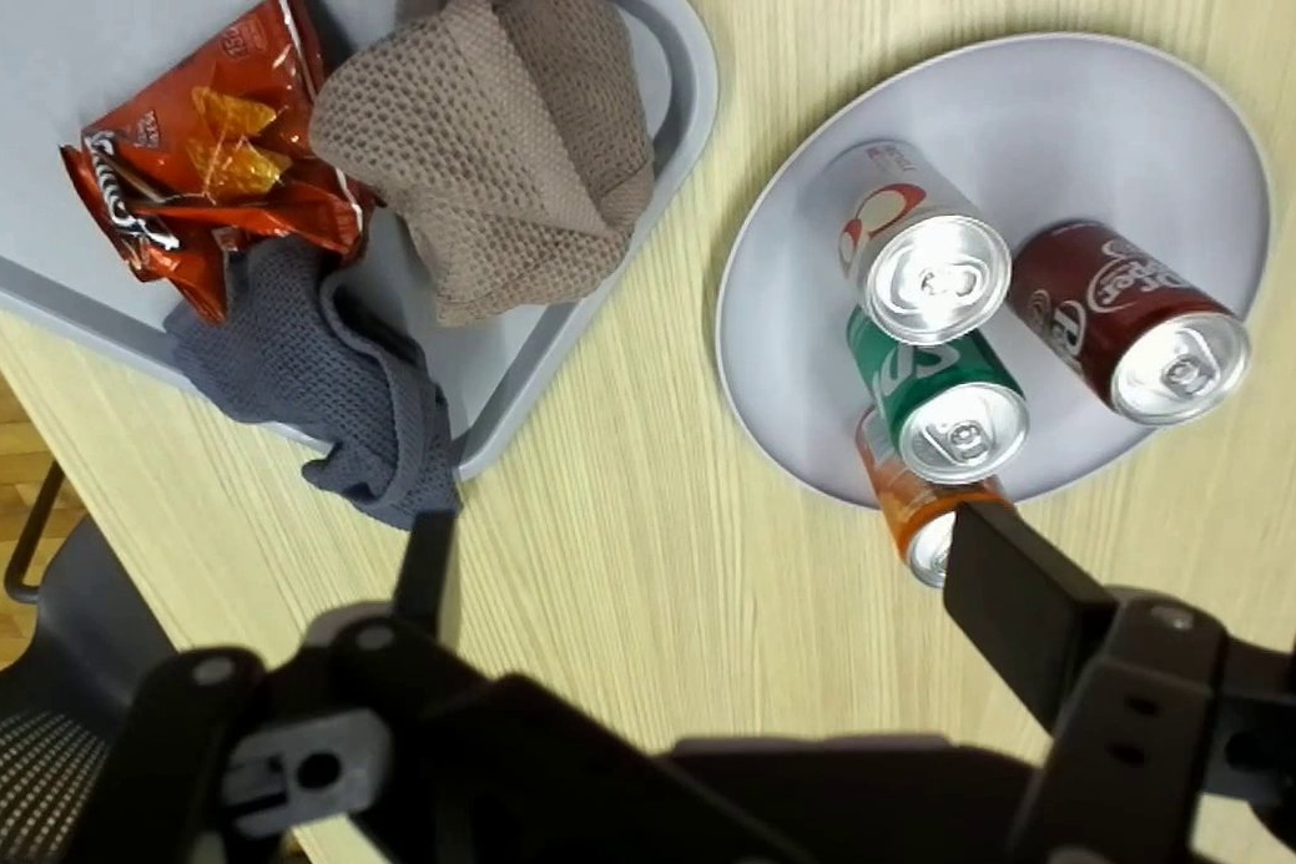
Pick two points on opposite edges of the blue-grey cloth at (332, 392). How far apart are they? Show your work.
Actual size ≈ 17.5 cm
Edge pixels: (227, 287), (449, 509)
Apparent size = √((449 − 227)² + (509 − 287)²) = 314 px
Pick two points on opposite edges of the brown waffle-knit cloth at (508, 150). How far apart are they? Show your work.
Actual size ≈ 12.1 cm
Edge pixels: (366, 182), (644, 120)
Apparent size = √((644 − 366)² + (182 − 120)²) = 285 px
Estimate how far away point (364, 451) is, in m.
0.44
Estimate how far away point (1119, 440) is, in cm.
50.7
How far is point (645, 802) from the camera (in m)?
0.08
